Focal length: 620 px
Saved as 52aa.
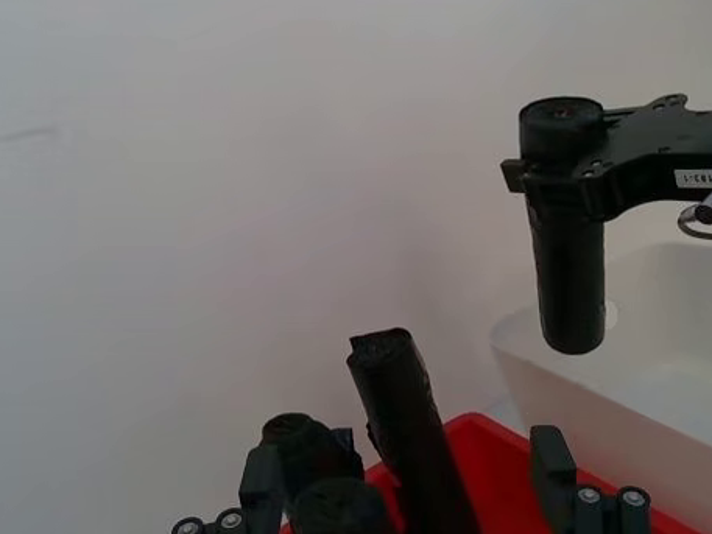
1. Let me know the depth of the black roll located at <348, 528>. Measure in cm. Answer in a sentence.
It's roughly 24.1 cm from the lens.
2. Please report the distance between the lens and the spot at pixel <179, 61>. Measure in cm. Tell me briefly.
41.8 cm from the camera.
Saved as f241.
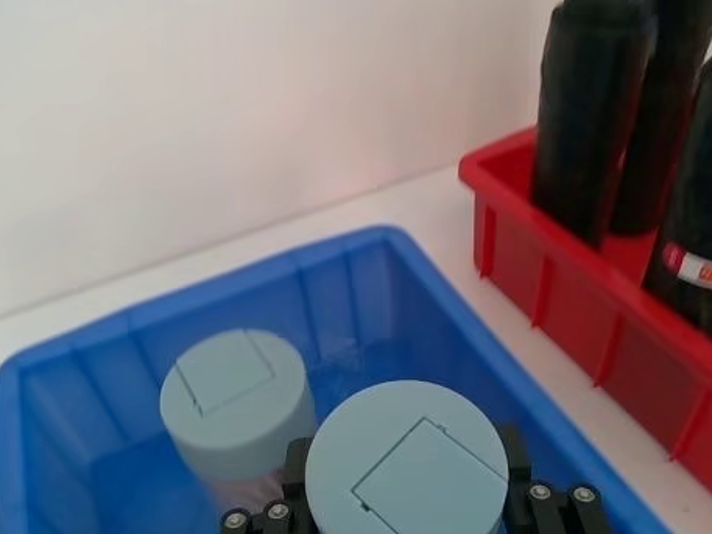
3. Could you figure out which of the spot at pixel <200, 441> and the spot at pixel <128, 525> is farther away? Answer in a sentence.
The spot at pixel <128, 525> is deeper.
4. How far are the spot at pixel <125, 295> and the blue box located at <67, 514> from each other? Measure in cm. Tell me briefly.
About 16.6 cm, straight-line.
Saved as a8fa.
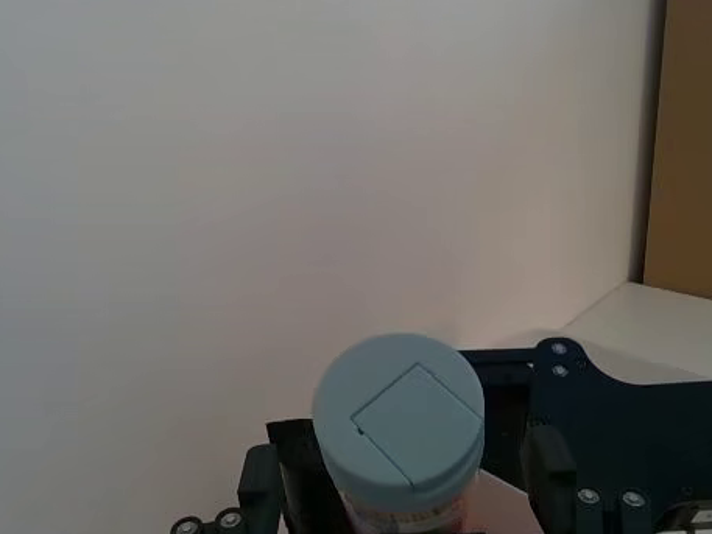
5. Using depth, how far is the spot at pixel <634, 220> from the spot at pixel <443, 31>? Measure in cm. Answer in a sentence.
It comes to 52.4 cm.
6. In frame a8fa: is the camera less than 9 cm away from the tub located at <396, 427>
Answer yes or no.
No.
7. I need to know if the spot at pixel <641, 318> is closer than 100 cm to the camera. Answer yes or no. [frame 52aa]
Yes.
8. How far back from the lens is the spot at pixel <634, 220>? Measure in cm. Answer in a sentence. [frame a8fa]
It's 89.4 cm away.
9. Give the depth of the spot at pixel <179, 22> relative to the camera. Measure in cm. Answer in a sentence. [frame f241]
The spot at pixel <179, 22> sits about 30.8 cm away.
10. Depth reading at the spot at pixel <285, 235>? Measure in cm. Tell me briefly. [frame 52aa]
Somewhere near 46.7 cm.
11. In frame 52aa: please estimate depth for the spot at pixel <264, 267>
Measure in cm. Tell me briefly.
Looks like 46.4 cm.
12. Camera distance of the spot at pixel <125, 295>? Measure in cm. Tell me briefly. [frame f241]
About 36.8 cm.
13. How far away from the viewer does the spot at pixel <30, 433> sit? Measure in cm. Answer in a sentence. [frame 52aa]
I'd say 41.2 cm.
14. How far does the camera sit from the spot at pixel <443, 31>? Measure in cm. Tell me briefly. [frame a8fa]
Around 51.8 cm.
